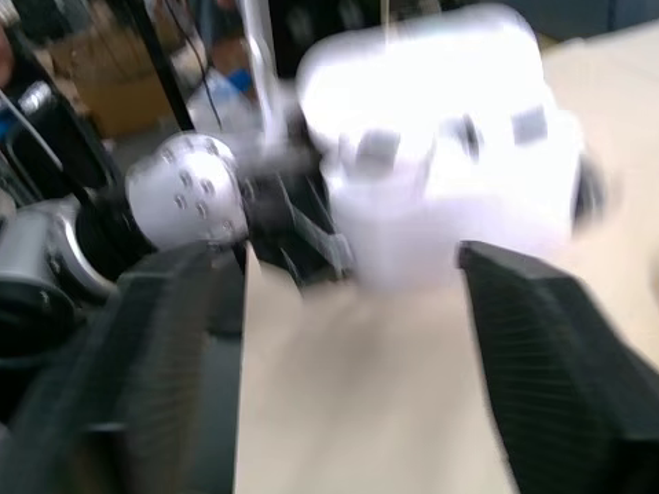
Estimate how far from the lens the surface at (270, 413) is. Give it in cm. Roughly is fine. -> The camera is 31cm from the surface at (270, 413).
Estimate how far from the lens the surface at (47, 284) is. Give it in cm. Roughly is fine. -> The camera is 30cm from the surface at (47, 284).
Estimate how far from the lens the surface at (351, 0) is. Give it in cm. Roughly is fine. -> The camera is 17cm from the surface at (351, 0).
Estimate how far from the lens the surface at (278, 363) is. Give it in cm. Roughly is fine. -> The camera is 34cm from the surface at (278, 363).
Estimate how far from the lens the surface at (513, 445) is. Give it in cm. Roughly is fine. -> The camera is 8cm from the surface at (513, 445).
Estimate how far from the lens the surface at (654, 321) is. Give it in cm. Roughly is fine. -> The camera is 29cm from the surface at (654, 321).
